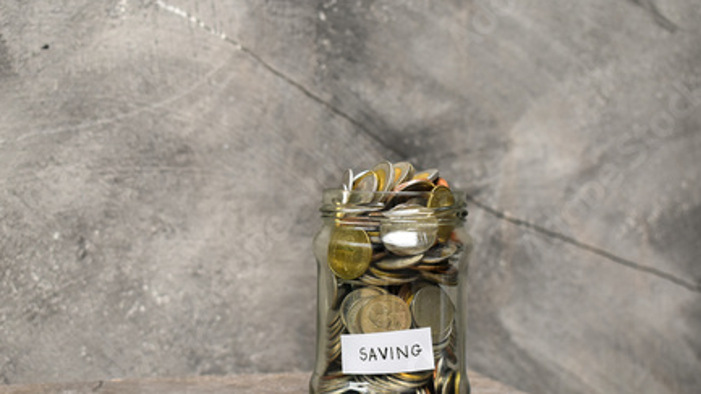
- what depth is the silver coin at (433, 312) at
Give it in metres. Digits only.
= 0.443
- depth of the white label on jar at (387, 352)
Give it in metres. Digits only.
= 0.431
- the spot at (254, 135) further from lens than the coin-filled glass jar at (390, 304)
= Yep.
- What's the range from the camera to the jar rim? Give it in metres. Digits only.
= 0.440
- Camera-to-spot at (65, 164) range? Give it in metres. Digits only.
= 0.536
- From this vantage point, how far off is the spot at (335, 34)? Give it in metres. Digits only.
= 0.570
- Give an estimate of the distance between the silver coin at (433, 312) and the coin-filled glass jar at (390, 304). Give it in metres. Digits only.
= 0.019
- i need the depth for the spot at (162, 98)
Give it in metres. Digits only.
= 0.549
